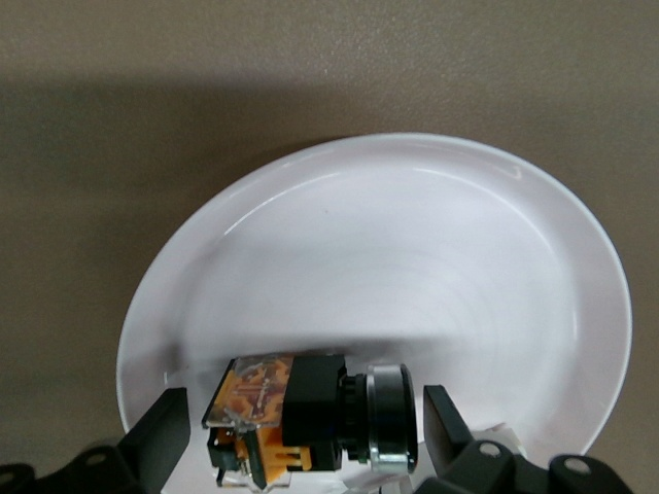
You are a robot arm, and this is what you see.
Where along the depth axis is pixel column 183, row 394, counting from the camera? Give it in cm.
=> 14.6cm.
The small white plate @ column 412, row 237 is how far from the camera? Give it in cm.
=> 14.1cm.
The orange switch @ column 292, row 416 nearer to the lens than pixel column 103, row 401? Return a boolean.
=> True
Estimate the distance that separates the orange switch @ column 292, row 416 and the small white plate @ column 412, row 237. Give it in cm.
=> 7.2cm.
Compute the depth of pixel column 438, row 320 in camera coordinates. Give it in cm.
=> 15.5cm.
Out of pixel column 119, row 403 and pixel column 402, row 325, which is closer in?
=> Pixel column 119, row 403.
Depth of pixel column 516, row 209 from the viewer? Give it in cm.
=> 13.8cm.
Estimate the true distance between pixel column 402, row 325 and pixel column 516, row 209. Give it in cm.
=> 6.0cm.
